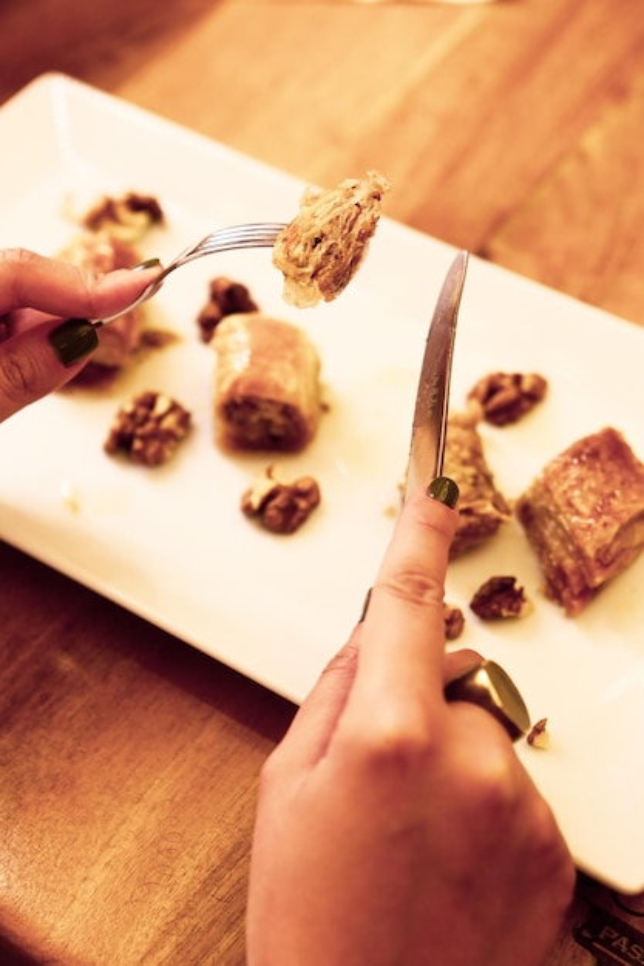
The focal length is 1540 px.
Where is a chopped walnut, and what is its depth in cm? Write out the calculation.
Pixel: (149, 428)
Endpoints: (105, 449), (187, 411)
Apparent span = sqrt((187 - 105)^2 + (449 - 411)^2) = 90 px
Actual span: about 3.4 cm
Depth = focal length * actual span / apparent span = 1540 * 3.4 / 90 = 58.2 cm
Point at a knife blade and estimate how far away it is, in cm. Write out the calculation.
Pixel: (436, 381)
Endpoints: (405, 499), (460, 252)
Apparent span = sqrt((460 - 405)^2 + (499 - 252)^2) = 253 px
Actual span: about 8.0 cm
Depth = focal length * actual span / apparent span = 1540 * 8.0 / 253 = 48.7 cm
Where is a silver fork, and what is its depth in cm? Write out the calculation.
Pixel: (201, 249)
Endpoints: (93, 320), (280, 222)
Apparent span = sqrt((280 - 93)^2 + (320 - 222)^2) = 211 px
Actual span: about 7.2 cm
Depth = focal length * actual span / apparent span = 1540 * 7.2 / 211 = 52.5 cm
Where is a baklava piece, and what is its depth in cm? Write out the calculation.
Pixel: (473, 485)
Endpoints: (459, 414), (482, 542)
Apparent span = sqrt((482 - 459)^2 + (542 - 414)^2) = 130 px
Actual span: about 4.6 cm
Depth = focal length * actual span / apparent span = 1540 * 4.6 / 130 = 54.5 cm
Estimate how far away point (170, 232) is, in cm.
64.3
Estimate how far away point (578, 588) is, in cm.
52.8
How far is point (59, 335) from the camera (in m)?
0.52
